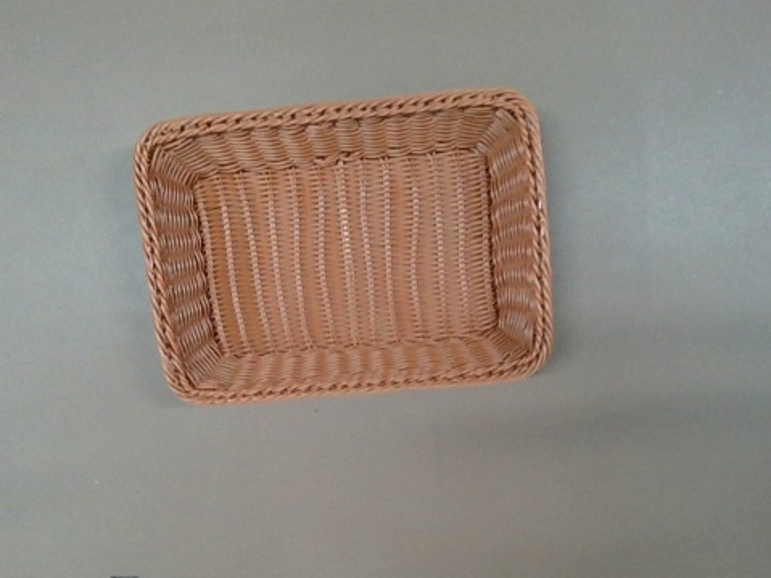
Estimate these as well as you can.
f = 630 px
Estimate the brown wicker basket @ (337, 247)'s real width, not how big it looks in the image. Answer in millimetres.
Maybe 243 mm.

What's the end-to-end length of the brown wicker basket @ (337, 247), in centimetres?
Roughly 34.5 cm at its longest.

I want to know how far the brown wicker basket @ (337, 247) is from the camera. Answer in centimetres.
It's roughly 58.8 cm from the lens.

